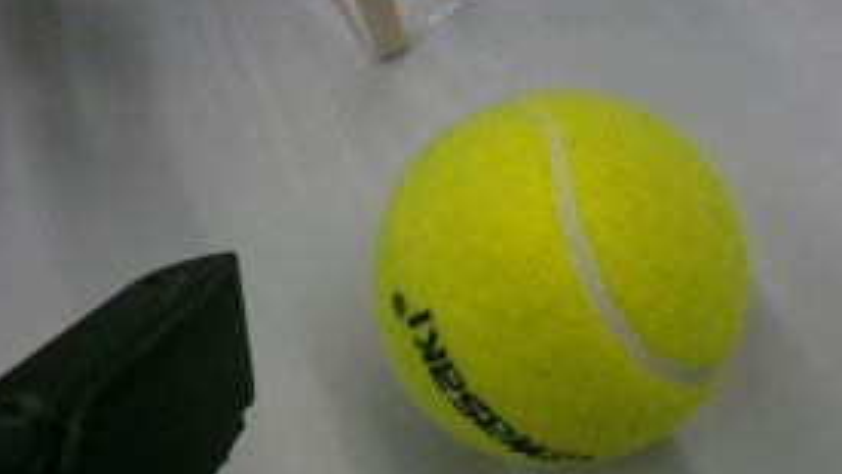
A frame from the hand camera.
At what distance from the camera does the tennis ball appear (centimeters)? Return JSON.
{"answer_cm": 9.1}
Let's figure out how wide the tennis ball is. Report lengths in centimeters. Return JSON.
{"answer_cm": 5.9}
